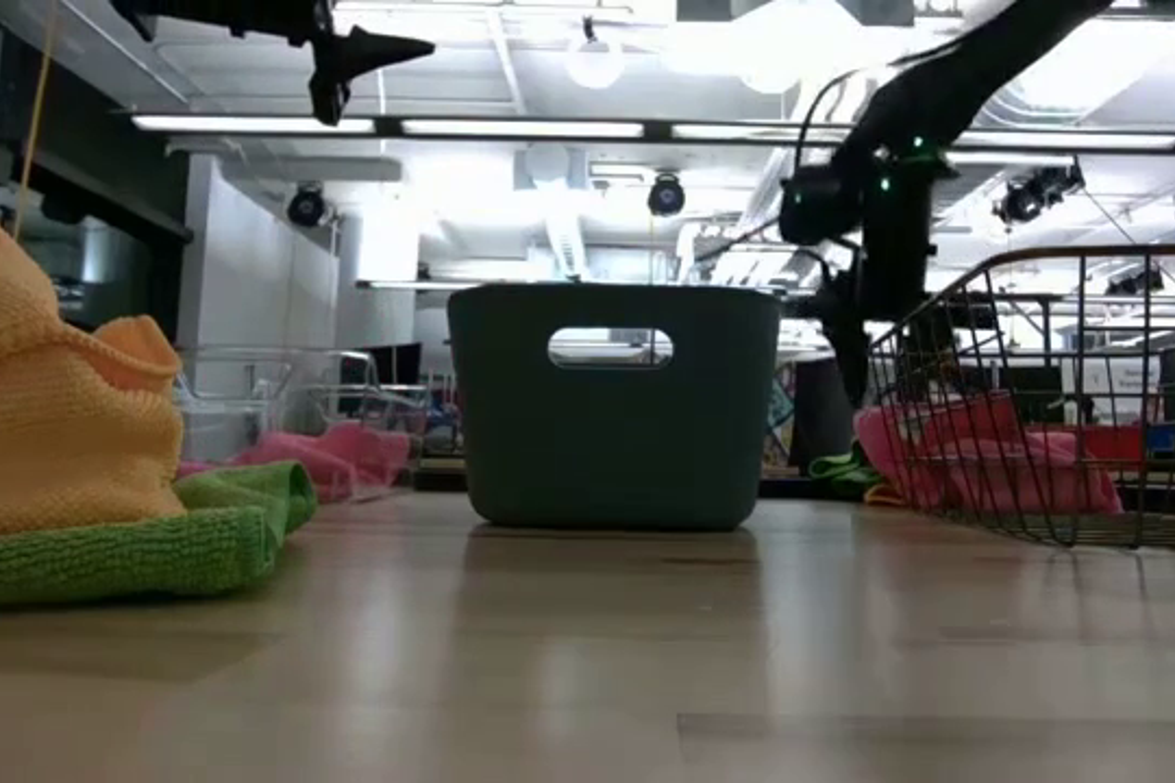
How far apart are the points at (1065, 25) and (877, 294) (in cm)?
23.7
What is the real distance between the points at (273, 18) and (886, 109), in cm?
48.3
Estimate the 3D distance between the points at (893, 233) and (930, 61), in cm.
14.0
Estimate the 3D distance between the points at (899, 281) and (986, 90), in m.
0.166
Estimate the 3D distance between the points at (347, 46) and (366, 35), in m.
0.023
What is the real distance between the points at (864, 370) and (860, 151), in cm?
18.8
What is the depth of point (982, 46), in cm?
55.9
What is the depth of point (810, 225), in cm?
65.6
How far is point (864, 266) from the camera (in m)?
0.616
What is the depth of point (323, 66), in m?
0.563
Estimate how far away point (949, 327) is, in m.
0.628
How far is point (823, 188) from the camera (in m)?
0.642
